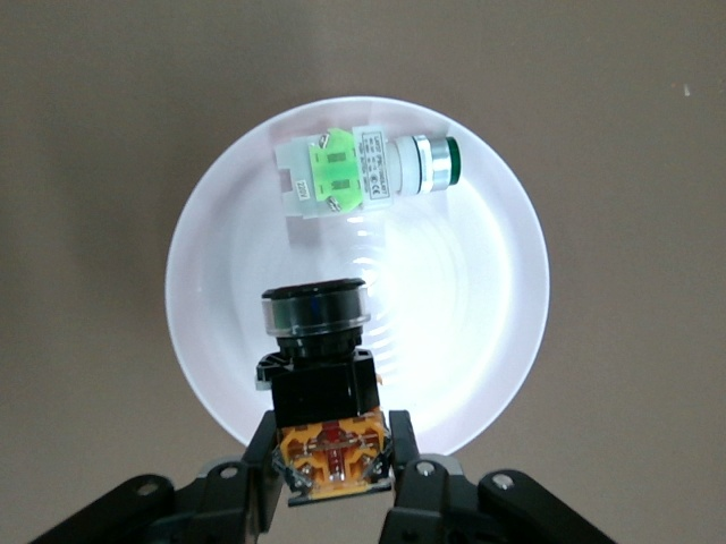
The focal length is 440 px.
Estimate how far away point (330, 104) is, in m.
0.200
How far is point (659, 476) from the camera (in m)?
0.262
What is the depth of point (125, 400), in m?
0.218
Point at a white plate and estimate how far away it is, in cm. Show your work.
Position in the image: (452, 261)
Endpoints: (168, 263), (548, 282)
Size in pixels = √((548 − 168)² + (282 − 263)²) = 380 px
Physical size ≈ 18.5 cm
Distance = focal length × physical size ÷ size in pixels = 440 × 18.5 ÷ 380 = 21.4 cm
